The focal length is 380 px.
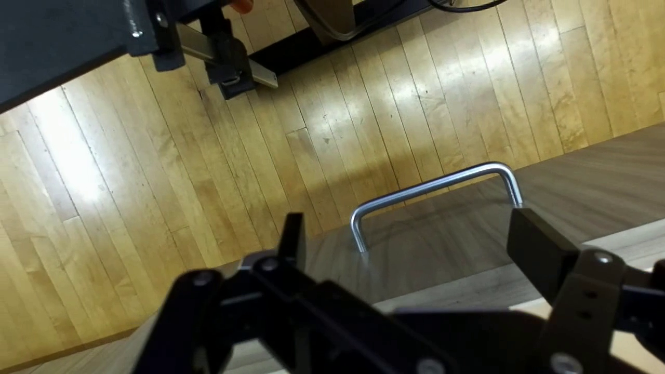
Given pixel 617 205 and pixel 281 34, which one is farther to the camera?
pixel 281 34

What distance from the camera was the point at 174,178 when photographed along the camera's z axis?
3.350ft

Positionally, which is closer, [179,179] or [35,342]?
[179,179]

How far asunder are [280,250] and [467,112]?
0.901 m

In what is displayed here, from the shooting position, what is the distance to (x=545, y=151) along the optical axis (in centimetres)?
93.4

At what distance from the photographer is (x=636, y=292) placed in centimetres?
11.1

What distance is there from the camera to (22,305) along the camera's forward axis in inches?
44.98

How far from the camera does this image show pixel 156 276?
1.070m

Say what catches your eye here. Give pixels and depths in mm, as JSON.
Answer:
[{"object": "silver bar handle", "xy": [436, 182], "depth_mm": 249}]

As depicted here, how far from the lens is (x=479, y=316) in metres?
0.096

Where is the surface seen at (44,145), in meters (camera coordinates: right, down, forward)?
(-0.792, -0.114, 1.043)

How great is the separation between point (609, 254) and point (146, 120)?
42.21 inches

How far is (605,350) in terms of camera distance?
0.074m

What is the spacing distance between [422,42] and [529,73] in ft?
0.871

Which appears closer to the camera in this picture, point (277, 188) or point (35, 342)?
point (277, 188)

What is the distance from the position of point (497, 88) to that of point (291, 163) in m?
0.539

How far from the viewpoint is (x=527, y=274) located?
14.6cm

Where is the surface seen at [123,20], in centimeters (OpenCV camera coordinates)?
(-10.2, -8.1, 18.5)
